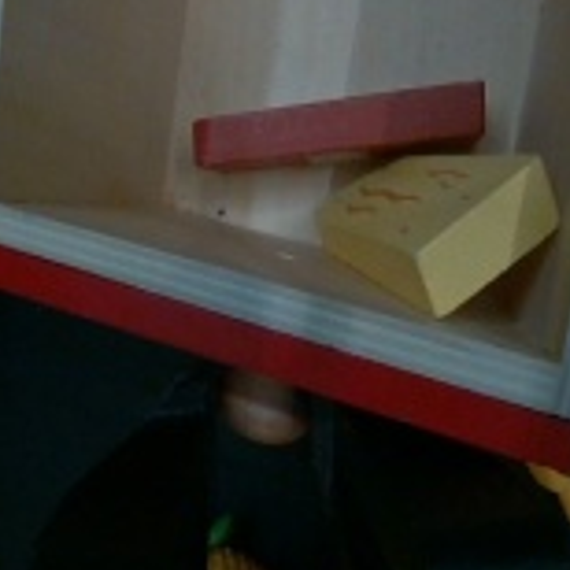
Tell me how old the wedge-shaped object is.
I can't tell its age from the photo.
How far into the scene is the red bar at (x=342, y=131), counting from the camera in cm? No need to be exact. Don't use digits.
Fourteen centimetres
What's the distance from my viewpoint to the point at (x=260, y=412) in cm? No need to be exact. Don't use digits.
Twelve centimetres
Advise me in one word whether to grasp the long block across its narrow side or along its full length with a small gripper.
Across
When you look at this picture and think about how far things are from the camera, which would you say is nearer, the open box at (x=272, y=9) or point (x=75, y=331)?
The open box at (x=272, y=9)
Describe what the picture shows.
A dim view of an open wooden compartment with a red front edge, holding a red rectangular block and a yellow wedge that looks like toy cheese.
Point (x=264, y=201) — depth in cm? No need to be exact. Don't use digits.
Fifteen centimetres
